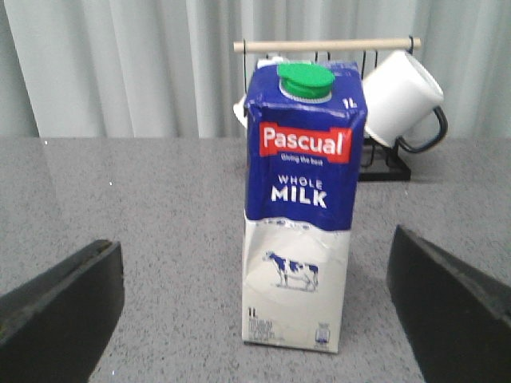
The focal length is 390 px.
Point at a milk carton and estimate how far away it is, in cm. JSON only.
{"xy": [306, 108], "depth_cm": 22.8}
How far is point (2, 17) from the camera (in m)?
0.658
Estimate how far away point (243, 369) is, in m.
0.293
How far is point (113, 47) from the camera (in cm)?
66.7
